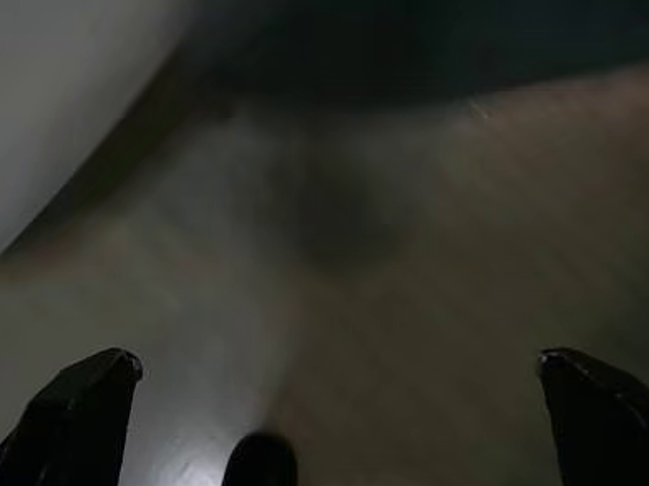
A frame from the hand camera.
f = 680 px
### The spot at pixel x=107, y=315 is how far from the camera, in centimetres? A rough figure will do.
about 61cm

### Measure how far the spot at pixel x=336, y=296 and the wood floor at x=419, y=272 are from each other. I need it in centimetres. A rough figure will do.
about 8cm

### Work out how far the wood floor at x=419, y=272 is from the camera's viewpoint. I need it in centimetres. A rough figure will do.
about 64cm

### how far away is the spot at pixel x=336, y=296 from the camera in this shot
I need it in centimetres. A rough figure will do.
about 63cm

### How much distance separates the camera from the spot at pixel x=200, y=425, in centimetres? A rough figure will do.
about 60cm

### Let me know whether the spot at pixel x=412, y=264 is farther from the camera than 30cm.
yes

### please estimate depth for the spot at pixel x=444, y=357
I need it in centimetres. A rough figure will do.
about 63cm

